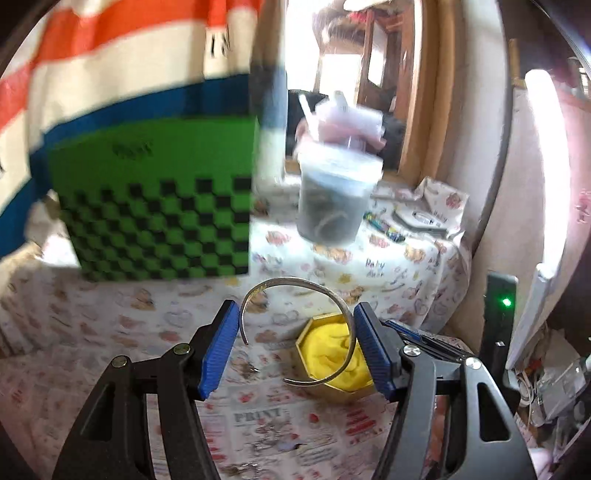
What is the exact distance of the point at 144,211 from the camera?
0.137 meters

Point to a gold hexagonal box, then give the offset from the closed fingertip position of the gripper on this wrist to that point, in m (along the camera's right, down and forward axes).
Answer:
(314,325), offset (0.027, 0.071, 0.161)

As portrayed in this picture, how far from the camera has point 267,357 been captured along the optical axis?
0.270 m

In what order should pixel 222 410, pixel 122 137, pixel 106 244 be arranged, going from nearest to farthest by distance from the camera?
pixel 122 137 < pixel 106 244 < pixel 222 410

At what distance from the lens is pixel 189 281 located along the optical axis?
207 mm

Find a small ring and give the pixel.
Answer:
[255,369]

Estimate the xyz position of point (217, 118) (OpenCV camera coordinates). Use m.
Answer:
(-0.049, -0.081, 0.121)

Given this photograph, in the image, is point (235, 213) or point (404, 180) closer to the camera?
point (235, 213)

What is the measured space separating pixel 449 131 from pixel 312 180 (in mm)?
331

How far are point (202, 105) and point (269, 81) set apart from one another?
94 millimetres

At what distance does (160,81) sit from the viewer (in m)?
0.163

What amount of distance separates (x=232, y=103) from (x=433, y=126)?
38.7 cm

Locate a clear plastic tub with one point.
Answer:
(332, 192)

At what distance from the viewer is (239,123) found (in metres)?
0.126

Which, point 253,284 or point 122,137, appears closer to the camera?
point 122,137

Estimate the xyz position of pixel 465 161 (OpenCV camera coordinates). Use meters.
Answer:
(0.329, -0.164, 0.320)

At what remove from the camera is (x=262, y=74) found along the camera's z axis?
0.501 ft

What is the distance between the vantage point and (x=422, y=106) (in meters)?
0.327

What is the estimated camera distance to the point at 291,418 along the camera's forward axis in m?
0.199

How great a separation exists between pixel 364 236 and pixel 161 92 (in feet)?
0.996

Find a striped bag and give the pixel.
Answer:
[92, 55]

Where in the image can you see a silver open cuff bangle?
(307, 295)
